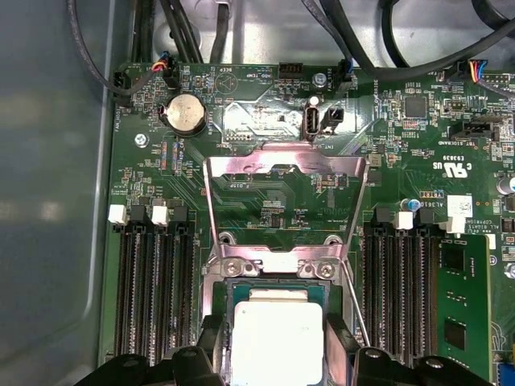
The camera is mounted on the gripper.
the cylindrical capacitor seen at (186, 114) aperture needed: 0.9 inches
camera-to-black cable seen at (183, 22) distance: 7.3 inches
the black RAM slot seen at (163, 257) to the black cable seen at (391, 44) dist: 6.7 inches
